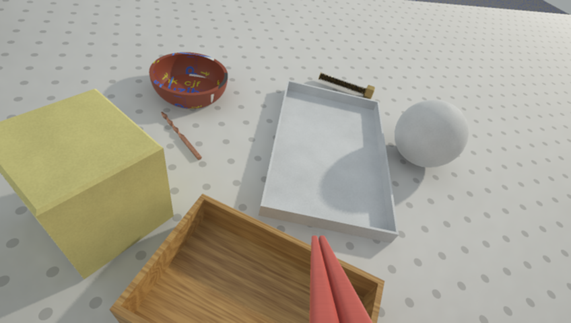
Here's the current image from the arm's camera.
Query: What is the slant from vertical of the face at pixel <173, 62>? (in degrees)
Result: 9 degrees
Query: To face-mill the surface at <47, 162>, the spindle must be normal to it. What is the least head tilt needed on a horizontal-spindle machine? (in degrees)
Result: 90 degrees
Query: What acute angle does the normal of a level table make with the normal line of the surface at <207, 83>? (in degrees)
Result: 0 degrees
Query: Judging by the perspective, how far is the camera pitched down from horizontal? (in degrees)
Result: 47 degrees
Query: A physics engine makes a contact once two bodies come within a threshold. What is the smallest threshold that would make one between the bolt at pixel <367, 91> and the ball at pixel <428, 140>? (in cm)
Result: 4.9 centimeters
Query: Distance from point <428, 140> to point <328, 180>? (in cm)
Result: 7.5 centimeters
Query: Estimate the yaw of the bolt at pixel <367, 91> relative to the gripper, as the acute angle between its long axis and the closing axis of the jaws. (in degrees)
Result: 19 degrees
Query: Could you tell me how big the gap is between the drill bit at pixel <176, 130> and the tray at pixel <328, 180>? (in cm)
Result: 4.6 centimeters
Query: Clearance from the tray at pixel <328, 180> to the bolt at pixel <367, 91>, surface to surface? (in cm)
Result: 1.0 centimeters
